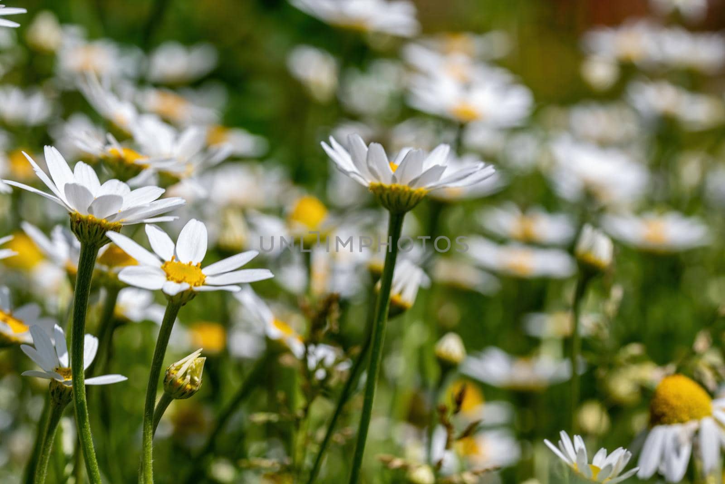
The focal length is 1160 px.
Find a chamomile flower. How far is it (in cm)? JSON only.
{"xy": [402, 171], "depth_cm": 24.9}
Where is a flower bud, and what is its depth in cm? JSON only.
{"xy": [184, 376], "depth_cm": 22.8}
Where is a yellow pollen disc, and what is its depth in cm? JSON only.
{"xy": [679, 401], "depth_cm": 27.1}
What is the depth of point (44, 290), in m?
0.392
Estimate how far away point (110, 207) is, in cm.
22.5
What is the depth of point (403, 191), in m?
0.250
